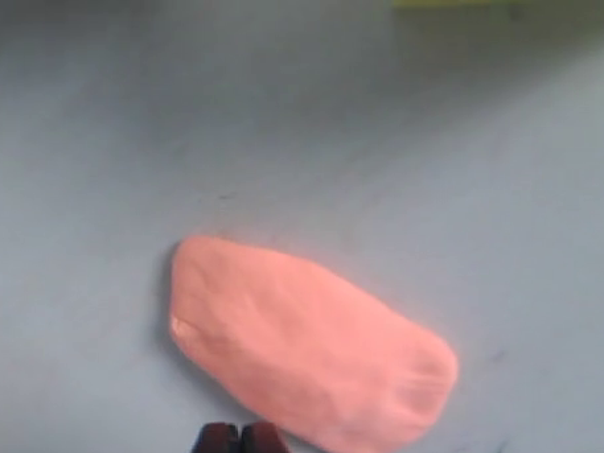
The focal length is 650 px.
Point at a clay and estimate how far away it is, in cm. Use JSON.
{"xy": [307, 349], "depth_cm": 15.2}
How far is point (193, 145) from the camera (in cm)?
15.5
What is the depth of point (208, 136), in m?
0.15
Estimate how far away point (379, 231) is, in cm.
15.2
